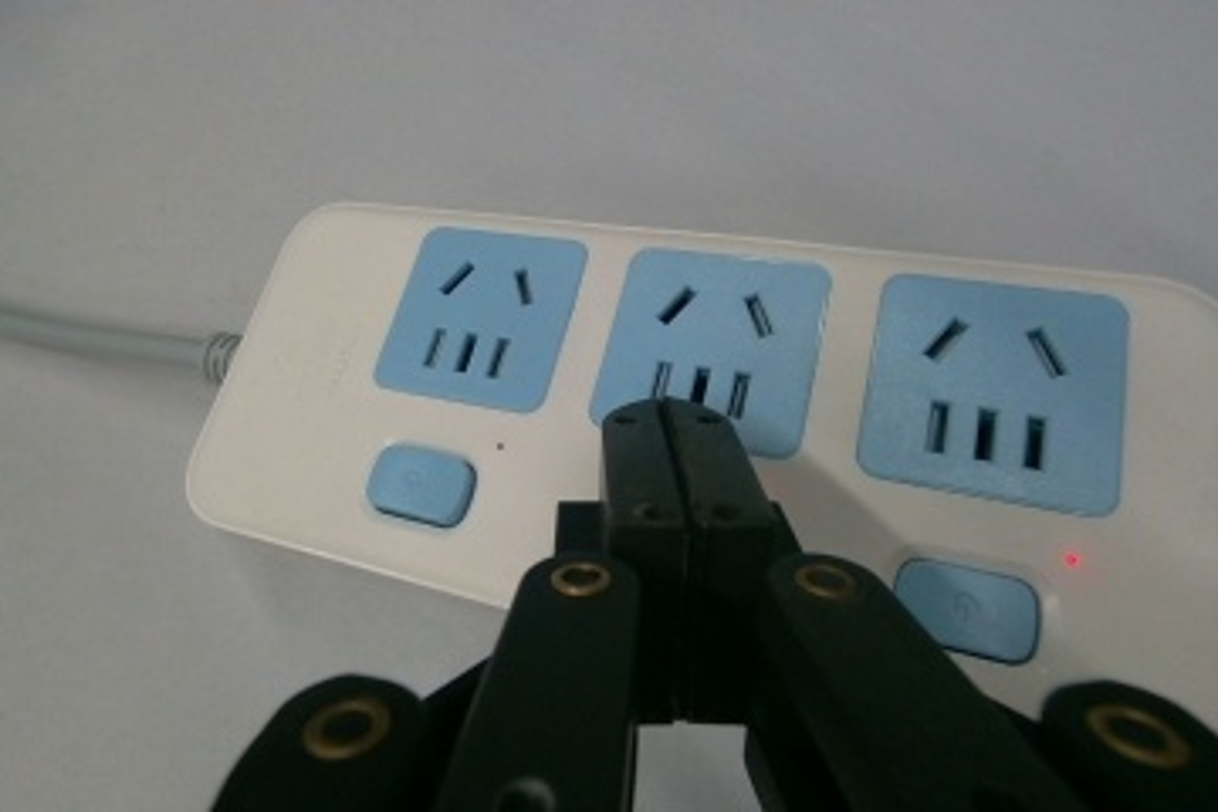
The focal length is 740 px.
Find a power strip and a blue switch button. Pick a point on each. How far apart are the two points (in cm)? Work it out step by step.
Power strip: pixel (986, 411), depth ≈ 10.6 cm
Blue switch button: pixel (972, 603), depth ≈ 9.8 cm
Difference across the image ≈ 2.7 cm
Depth difference = 10.6 − 9.8 = 0.8 cm
Straight-line distance = √(difference across the image² + depth difference²) = √(2.7² + 0.8²) = 2.8 cm
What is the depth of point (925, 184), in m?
0.153
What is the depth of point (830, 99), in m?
0.166
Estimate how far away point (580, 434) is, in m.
0.120
